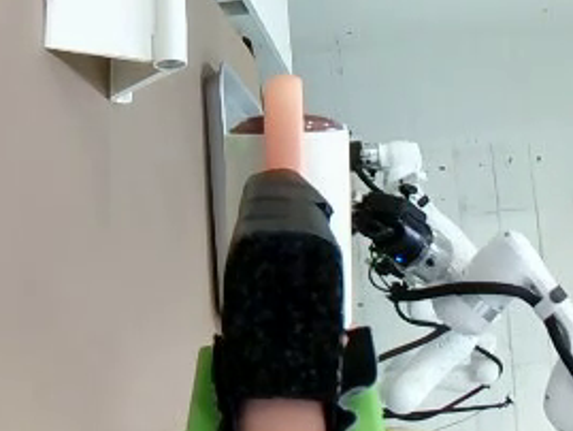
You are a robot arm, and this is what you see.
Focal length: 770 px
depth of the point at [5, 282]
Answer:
Close to 456 millimeters.
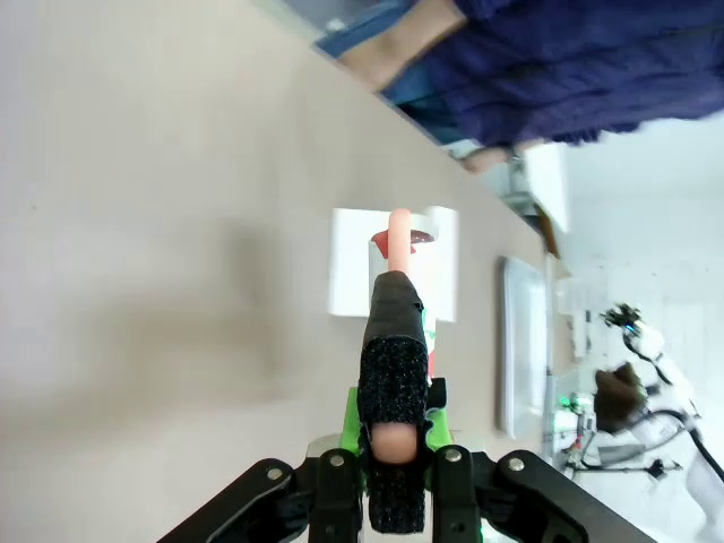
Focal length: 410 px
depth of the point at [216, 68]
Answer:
Close to 282 millimeters.
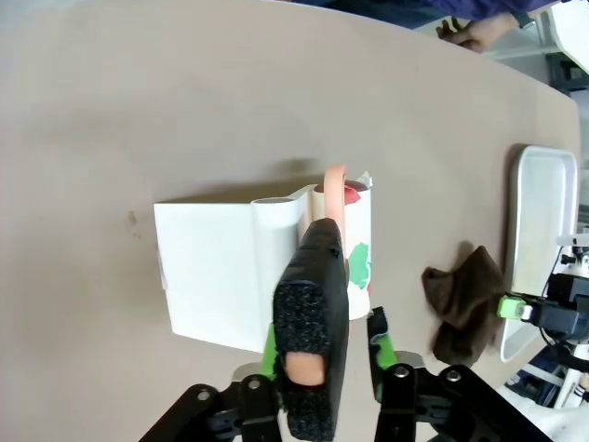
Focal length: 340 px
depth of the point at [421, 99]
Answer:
Close to 326 millimeters.
